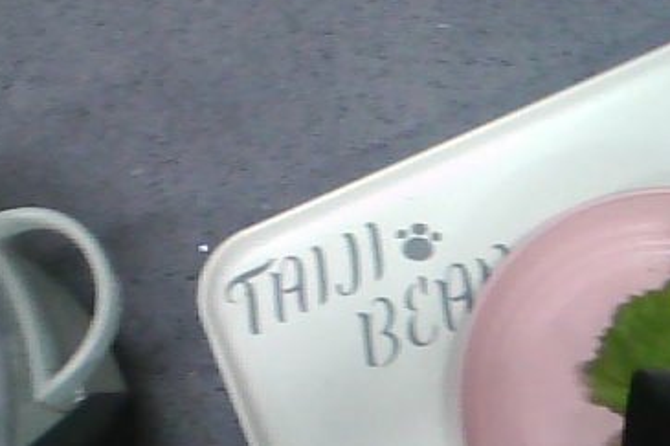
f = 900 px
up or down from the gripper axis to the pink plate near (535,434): down
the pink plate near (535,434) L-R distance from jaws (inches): right 2.9
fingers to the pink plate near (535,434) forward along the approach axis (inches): 9.2
